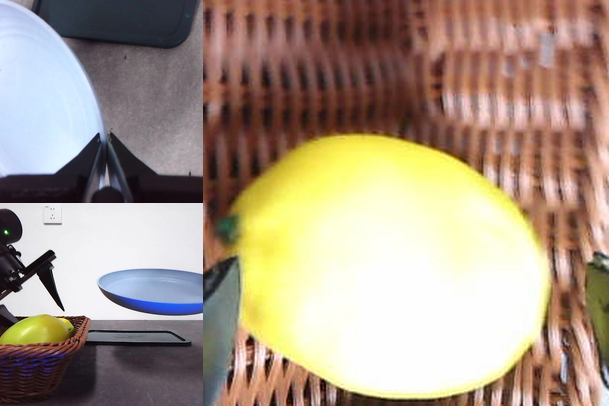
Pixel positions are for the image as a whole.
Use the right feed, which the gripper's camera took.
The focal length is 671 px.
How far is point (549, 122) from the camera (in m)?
0.186
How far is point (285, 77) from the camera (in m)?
0.177
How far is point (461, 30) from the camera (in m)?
0.198
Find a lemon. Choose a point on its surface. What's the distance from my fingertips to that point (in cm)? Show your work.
Where the fingertips would meet: pixel (415, 277), depth ~ 13.3 cm
Lemon: pixel (389, 269), depth ~ 13.4 cm
Forward = object depth - fingertip depth = 13.4 - 13.3 = 0.1 cm
Right of the fingertips ~ -0.5 cm
Down from the fingertips ~ -0.2 cm
Total distance = sqrt(forward**2 + right**2 + down**2) = sqrt(0.1**2 + (-0.5)**2 + (-0.2)**2) = 0.5 cm
